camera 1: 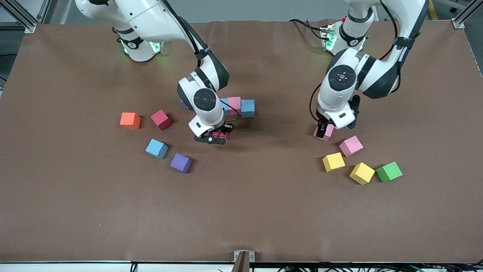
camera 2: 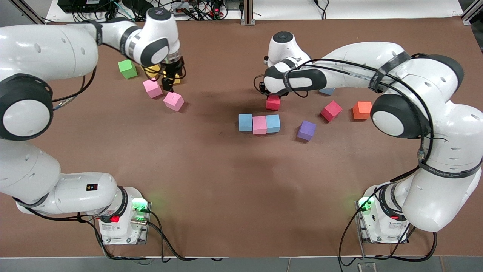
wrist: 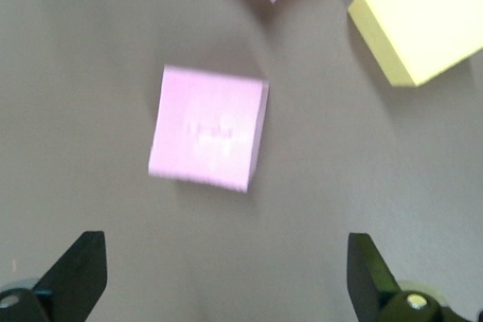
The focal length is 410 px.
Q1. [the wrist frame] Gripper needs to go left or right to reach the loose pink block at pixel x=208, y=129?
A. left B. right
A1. A. left

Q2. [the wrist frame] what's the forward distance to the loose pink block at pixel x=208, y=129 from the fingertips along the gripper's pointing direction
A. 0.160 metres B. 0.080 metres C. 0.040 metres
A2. B. 0.080 metres

